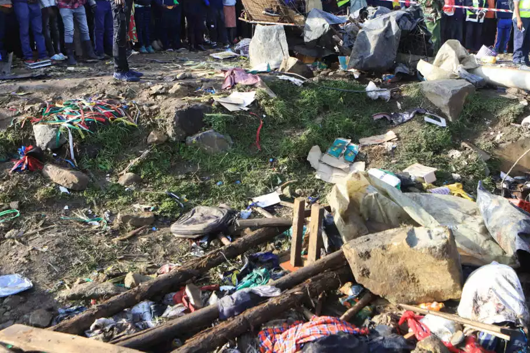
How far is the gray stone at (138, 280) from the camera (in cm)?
368.0
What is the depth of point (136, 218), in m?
4.492
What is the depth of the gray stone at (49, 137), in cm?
492.6
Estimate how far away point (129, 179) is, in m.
4.922
